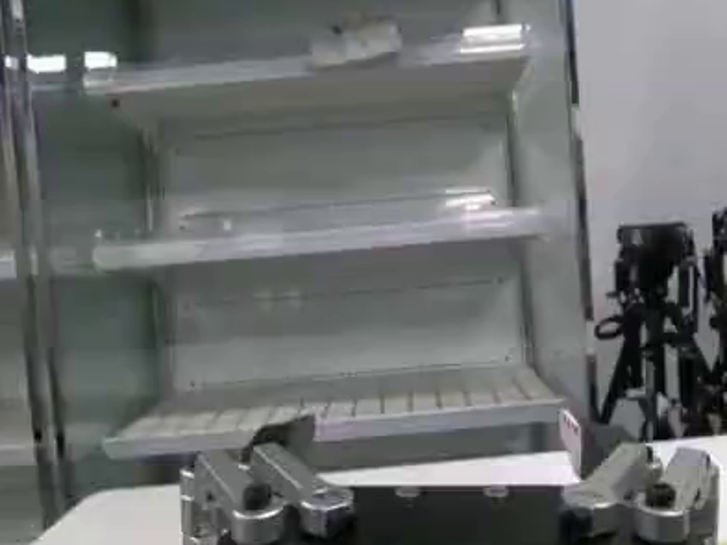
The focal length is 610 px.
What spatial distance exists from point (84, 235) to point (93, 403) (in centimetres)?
34.0

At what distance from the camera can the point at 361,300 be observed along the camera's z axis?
5.096 feet

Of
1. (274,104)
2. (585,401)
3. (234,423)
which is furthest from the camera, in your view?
(274,104)

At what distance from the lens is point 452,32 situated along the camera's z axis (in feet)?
5.268

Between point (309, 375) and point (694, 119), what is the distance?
132.4 centimetres

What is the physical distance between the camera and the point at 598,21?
1721mm

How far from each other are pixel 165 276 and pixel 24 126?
20.69 inches

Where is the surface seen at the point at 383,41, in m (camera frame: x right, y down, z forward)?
(0.041, -0.443, 1.175)

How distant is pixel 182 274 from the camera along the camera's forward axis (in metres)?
1.569

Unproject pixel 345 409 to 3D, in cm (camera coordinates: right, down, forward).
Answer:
(-3.6, 28.2, 126.1)

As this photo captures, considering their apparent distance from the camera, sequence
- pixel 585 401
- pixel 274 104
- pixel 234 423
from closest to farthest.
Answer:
pixel 585 401 < pixel 234 423 < pixel 274 104

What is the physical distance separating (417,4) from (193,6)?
1.906 feet

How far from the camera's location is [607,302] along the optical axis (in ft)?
5.212

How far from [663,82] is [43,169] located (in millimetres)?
1606

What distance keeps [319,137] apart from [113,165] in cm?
49.4

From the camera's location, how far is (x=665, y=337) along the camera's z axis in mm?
1207

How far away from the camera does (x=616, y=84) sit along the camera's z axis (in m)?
1.723

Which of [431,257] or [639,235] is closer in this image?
[639,235]

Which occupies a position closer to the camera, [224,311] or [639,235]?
[639,235]

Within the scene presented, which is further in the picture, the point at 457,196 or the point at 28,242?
the point at 457,196

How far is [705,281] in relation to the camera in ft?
4.275

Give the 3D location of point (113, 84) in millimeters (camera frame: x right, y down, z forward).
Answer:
(-494, -375, 1249)

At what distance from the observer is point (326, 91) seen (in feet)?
4.437
